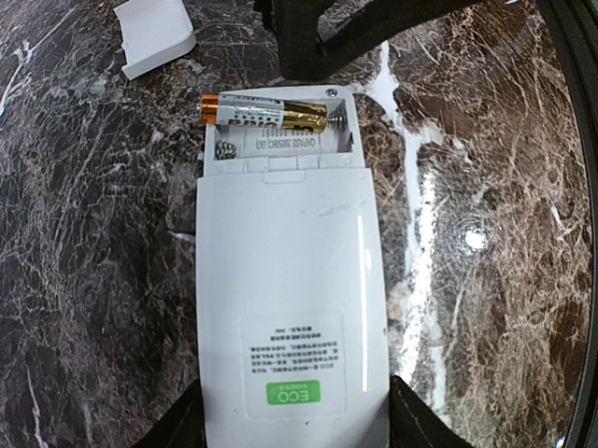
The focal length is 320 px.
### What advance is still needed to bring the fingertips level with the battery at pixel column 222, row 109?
Only counting the approach direction, the battery at pixel column 222, row 109 is forward of the fingertip plane by 0.040 m.

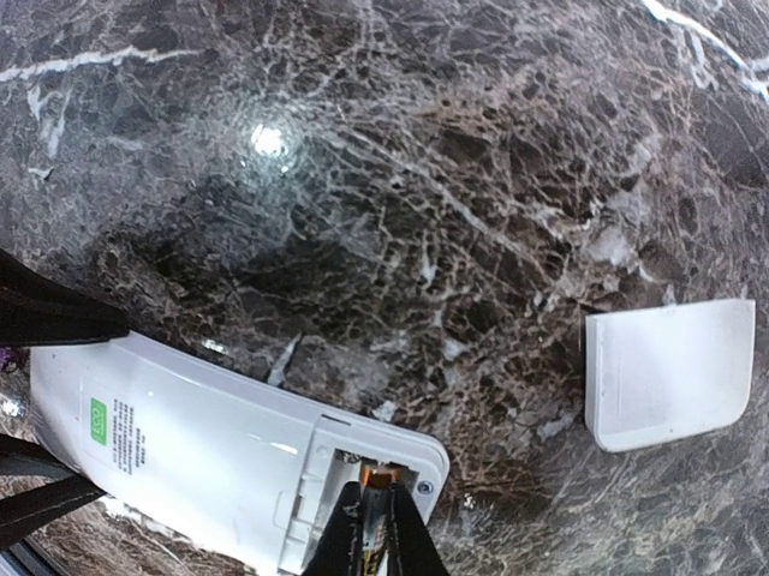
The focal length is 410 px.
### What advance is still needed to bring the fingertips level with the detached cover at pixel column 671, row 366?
Only counting the approach direction, the detached cover at pixel column 671, row 366 is forward of the fingertip plane by 0.012 m.

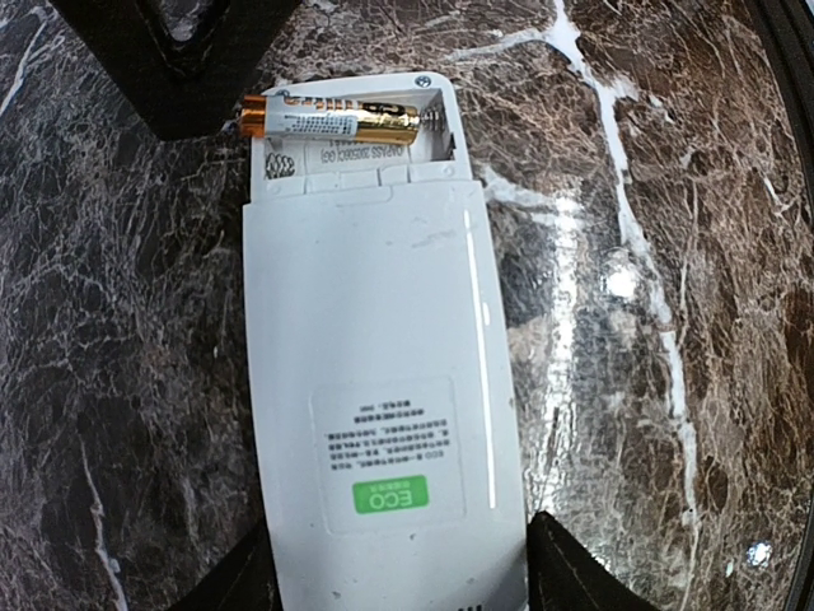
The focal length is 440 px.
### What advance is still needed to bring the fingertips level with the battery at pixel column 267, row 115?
Only counting the approach direction, the battery at pixel column 267, row 115 is forward of the fingertip plane by 0.036 m.

